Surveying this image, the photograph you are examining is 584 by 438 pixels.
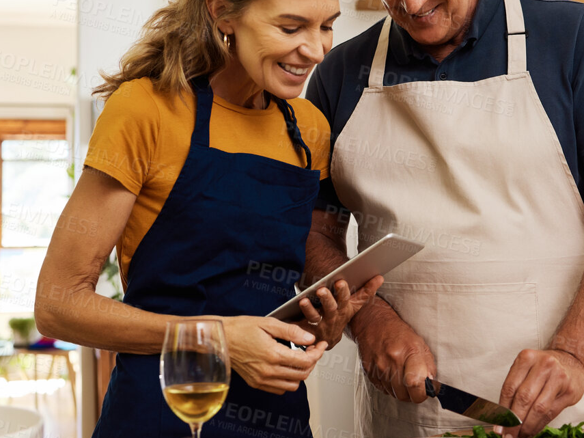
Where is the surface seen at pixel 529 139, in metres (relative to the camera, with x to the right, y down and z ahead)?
(0.43, -0.14, 1.72)

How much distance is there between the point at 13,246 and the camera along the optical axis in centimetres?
1001

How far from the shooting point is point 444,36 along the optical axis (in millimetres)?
1792

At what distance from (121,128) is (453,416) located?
0.75 meters

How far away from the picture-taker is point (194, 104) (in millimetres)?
1593

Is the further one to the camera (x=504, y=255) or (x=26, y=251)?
(x=26, y=251)

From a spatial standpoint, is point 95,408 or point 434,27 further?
point 95,408

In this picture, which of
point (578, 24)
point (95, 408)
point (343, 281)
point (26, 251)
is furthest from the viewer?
point (26, 251)

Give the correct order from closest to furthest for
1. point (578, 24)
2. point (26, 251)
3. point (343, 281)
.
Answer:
point (343, 281), point (578, 24), point (26, 251)

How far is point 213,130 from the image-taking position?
5.31 feet

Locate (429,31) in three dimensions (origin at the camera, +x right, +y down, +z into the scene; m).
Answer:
(0.26, -0.35, 1.77)

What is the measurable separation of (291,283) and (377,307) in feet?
0.74

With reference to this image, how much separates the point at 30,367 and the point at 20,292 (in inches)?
41.6

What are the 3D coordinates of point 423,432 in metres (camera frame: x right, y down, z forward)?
(0.23, 0.38, 1.73)

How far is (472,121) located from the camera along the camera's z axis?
1760mm

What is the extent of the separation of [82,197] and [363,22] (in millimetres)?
2027

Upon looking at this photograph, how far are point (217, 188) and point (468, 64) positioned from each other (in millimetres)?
575

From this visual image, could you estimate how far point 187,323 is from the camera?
3.54 feet

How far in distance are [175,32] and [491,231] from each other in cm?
66

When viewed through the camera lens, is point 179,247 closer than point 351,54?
Yes

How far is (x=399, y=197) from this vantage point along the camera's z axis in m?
1.81

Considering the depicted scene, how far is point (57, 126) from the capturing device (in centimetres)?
1014

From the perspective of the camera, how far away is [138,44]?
1655mm
